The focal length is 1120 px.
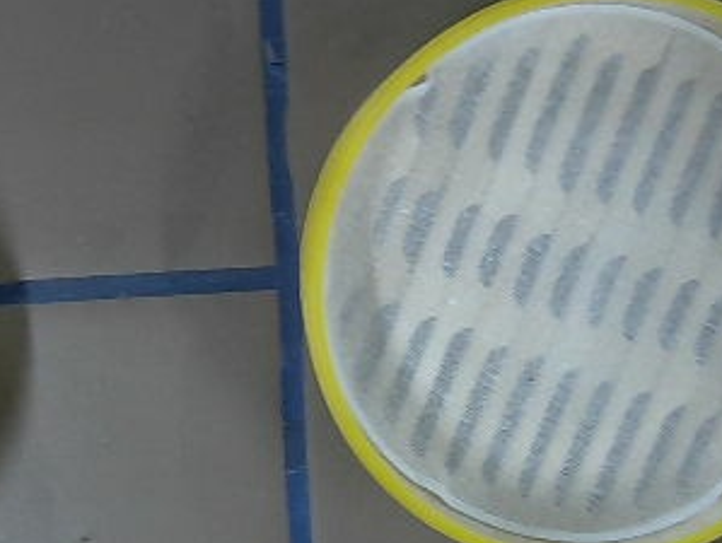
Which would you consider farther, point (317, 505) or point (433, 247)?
point (317, 505)

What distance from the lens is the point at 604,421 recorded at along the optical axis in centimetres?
46.6

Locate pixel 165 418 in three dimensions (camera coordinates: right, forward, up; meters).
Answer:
(-0.084, 0.480, -0.064)

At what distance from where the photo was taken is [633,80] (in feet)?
1.491

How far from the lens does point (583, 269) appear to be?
46.2 cm

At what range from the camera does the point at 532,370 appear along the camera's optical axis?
46.3 centimetres

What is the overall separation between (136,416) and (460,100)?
19.0cm

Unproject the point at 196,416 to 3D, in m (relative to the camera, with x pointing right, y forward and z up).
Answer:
(-0.071, 0.481, -0.063)

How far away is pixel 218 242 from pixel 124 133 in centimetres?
5.9

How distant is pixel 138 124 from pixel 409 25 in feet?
0.392

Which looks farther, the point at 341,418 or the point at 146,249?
the point at 146,249

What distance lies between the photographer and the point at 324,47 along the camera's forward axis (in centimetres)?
47.2

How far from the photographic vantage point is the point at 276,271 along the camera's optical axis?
479mm

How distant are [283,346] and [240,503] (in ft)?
0.235

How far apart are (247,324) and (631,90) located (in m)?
0.184

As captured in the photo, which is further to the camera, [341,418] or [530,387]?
[530,387]

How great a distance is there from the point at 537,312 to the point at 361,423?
0.288ft

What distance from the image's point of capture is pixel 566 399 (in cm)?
46.5

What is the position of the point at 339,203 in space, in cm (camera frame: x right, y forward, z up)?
(-0.9, 44.4, 2.6)

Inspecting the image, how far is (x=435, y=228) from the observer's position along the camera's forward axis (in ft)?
1.496

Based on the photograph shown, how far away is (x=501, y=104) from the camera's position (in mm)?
453
